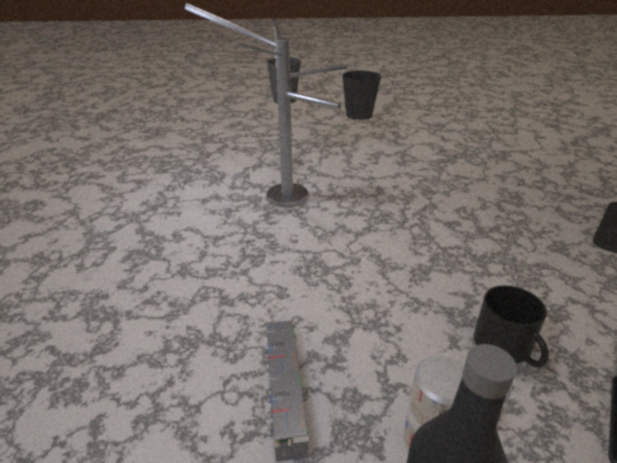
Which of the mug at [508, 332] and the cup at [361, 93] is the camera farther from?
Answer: The cup
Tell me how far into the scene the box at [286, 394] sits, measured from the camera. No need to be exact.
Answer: Around 564 millimeters
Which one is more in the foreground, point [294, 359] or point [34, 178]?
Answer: Point [294, 359]
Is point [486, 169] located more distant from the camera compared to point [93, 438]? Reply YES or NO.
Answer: YES
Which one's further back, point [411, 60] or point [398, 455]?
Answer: Point [411, 60]
